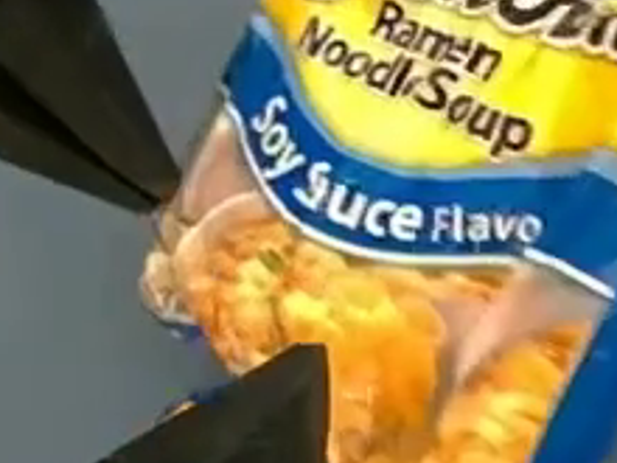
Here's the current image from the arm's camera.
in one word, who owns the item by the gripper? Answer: can't tell, the photo doesn't show who owns it.
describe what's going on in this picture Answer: a yellow and blue packet of soy sauce flavor ramen noodle soup is tilted close to the camera, with a picture of orange-yellow noodles on its lower part. two black gripper fingers reach in from the left and the bottom. the background is plain grey.
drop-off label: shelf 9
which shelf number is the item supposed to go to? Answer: it should go to shelf 9.
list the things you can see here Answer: ramen noodle packet, black gripper fingers, grey background
Order the spot at x=113, y=138 and the soy-sauce packet at x=458, y=270 by distance to the camera: which is closest? Return JSON. Answer: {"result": "soy-sauce packet at x=458, y=270"}
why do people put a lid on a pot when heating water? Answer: a lid traps the heat so the water boils faster.
